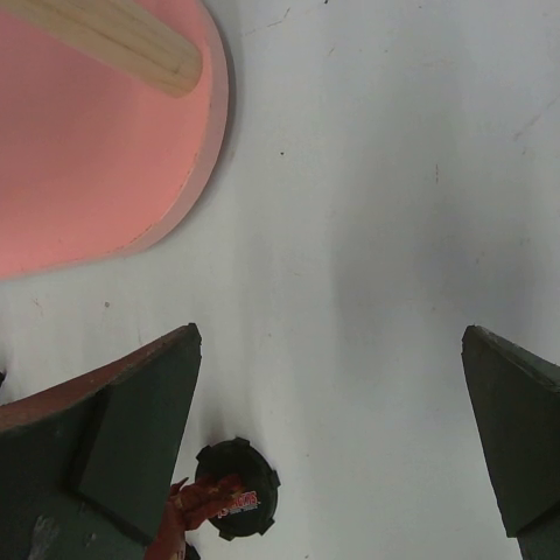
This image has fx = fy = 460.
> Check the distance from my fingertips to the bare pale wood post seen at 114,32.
15.9 centimeters.
